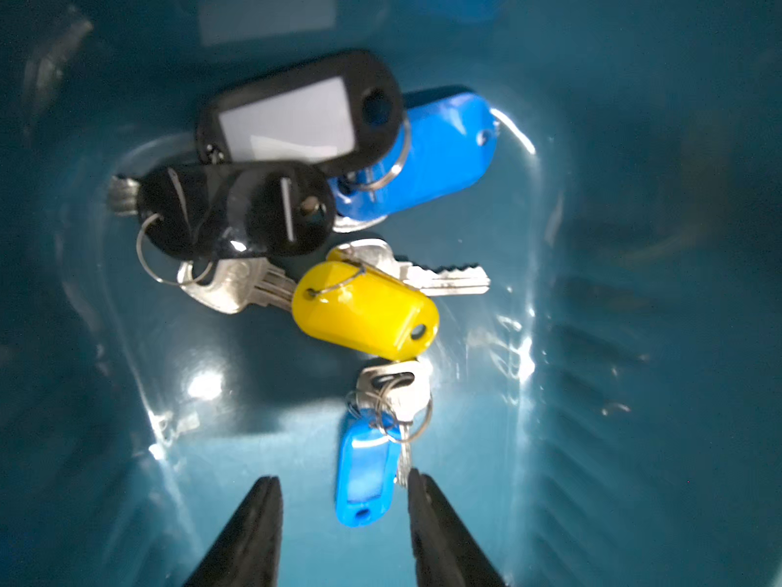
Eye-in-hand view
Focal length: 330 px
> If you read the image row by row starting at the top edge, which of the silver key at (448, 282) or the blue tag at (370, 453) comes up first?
The silver key.
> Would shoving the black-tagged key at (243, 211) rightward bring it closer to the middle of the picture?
Yes.
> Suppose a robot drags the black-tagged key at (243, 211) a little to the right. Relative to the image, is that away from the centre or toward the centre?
Toward the centre.
